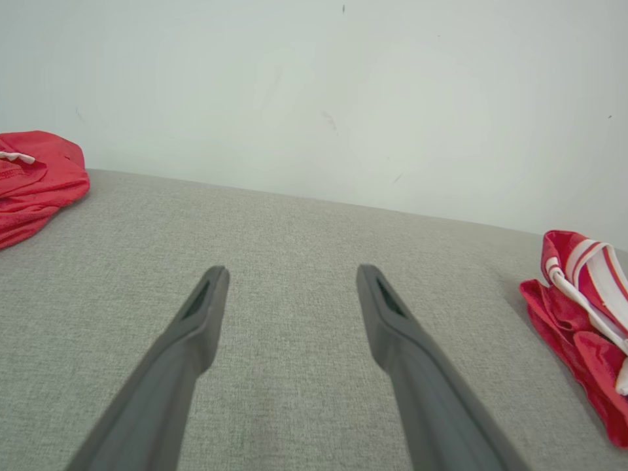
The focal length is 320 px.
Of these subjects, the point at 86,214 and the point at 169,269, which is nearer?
the point at 169,269

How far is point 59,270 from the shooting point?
226 mm

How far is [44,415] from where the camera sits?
149 mm

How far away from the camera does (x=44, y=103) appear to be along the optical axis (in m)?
0.50

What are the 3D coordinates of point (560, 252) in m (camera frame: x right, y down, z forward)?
(0.218, 0.015, 0.302)

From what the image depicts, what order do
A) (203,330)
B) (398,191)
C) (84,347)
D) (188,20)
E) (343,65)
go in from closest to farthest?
(203,330)
(84,347)
(188,20)
(343,65)
(398,191)

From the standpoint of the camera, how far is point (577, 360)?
0.25m

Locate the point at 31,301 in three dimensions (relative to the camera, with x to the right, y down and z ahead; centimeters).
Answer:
(-18.8, 4.5, 19.9)

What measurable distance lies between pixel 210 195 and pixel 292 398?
0.27 m

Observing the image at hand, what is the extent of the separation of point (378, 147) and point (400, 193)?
0.369 ft

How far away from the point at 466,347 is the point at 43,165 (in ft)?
1.37

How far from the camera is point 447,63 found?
55.6cm

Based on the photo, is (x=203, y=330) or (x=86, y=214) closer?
(x=203, y=330)

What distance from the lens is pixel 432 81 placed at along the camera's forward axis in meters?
0.57

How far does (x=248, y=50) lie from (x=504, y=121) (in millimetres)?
483

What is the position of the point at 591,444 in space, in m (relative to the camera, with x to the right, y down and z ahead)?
(0.178, 0.134, 0.217)

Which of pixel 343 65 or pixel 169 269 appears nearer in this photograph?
pixel 169 269

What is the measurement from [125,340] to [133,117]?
474 millimetres

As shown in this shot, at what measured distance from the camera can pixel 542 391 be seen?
0.24 meters

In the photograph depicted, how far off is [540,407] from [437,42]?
1.754ft

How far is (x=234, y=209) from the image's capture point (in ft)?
1.18

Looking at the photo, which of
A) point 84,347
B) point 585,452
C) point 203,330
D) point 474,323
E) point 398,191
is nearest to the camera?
point 203,330

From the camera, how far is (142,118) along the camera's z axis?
1.740 ft
